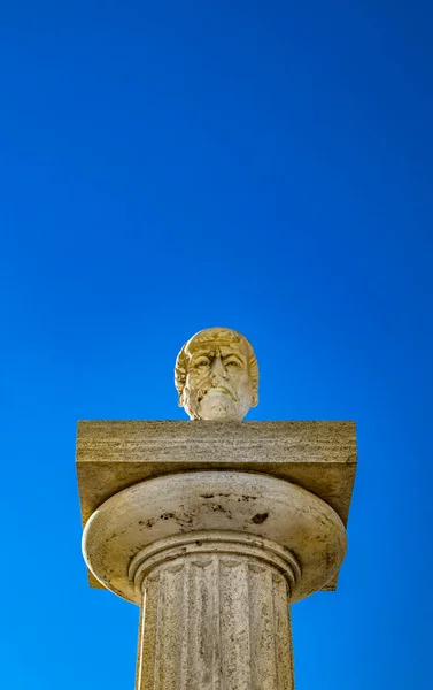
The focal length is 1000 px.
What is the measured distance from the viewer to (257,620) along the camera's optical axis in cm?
637

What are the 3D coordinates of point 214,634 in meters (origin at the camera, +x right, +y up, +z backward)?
(-0.01, -1.79, -6.20)

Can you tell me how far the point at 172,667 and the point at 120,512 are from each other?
120 centimetres

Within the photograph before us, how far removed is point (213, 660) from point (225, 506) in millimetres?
1059

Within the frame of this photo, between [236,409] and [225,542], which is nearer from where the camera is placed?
[225,542]

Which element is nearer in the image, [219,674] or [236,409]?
[219,674]

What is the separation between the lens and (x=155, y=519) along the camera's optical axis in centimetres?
680

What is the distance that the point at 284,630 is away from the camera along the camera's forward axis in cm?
647

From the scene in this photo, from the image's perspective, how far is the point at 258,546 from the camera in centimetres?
681

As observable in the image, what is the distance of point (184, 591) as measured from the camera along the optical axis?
646cm

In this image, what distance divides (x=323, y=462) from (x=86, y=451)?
1629 mm

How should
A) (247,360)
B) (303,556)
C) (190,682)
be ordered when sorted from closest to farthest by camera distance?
(190,682) < (303,556) < (247,360)

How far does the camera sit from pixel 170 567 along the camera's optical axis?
6.70m

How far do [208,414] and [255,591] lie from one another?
6.03 ft

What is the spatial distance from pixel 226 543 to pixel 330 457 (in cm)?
92

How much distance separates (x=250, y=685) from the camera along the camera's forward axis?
6004 mm

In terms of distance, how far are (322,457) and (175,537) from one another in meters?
1.15

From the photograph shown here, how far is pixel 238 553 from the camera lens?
22.0 ft

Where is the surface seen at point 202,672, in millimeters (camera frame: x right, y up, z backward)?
(-83, -1966, -6035)

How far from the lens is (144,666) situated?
20.8 ft

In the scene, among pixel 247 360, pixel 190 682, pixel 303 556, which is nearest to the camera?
pixel 190 682

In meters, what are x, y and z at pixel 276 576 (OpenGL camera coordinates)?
(0.41, -1.57, -6.81)
